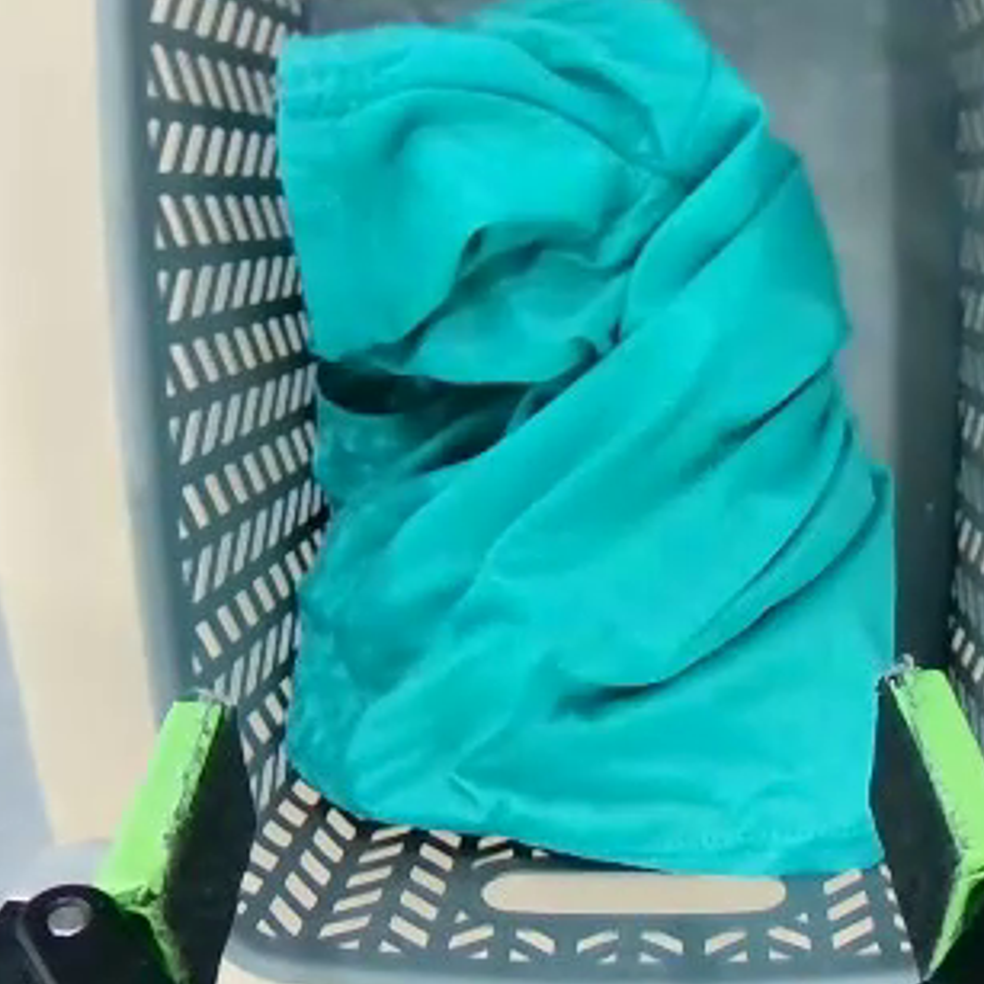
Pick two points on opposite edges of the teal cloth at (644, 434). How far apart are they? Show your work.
Real size ≈ 15.3 cm
Edges: (323, 440), (855, 431)
Apparent size = sqrt((855 - 323)^2 + (440 - 431)^2) = 532 px
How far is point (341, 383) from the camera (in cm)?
33.9
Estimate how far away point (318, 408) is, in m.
0.347
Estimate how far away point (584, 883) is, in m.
0.315
